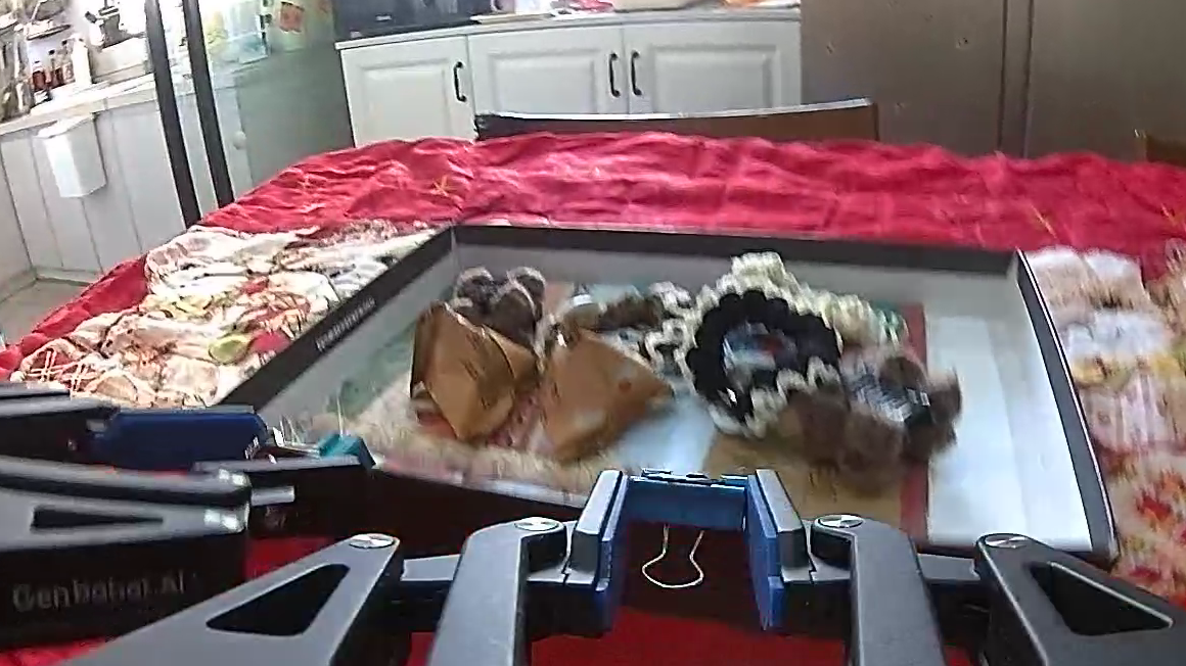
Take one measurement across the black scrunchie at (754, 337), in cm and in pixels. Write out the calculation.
Real size ≈ 5.3 cm
Edge pixels: (693, 383), (808, 314)
Apparent size = √((808 - 693)² + (383 - 314)²) = 134 px
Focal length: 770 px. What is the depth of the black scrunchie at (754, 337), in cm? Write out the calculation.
Distance from the camera = focal length × real size / apparent size = 770 × 5.3 / 134 = 30.5 cm
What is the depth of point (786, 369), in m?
0.271
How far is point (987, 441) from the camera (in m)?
0.281
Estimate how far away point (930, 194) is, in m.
0.545
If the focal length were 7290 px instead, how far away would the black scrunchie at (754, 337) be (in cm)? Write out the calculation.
Distance from the camera = focal length × real size / apparent size = 7290 × 5.3 / 134 = 288.3 cm
